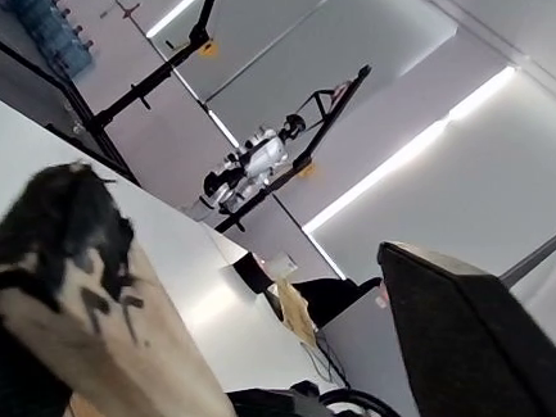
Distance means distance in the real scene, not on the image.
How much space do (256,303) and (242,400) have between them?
59.6 cm

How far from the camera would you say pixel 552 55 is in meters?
2.07

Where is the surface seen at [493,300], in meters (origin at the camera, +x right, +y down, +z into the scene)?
(0.035, 0.015, 0.066)

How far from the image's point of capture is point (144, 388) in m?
0.06

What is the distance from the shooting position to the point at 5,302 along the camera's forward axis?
4.7cm

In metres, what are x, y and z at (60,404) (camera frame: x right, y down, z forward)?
(-0.036, 0.033, 0.063)

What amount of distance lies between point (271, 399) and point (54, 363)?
0.12 meters

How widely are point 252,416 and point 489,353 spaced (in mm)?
121

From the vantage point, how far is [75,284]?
53mm

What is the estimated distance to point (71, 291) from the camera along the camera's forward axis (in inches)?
2.03

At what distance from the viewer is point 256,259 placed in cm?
80.1

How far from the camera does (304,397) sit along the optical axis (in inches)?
6.77

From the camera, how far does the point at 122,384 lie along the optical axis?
0.06 m

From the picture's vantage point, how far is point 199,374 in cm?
9.1

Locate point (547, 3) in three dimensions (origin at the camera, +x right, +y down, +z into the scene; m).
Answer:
(1.272, -0.971, 1.943)
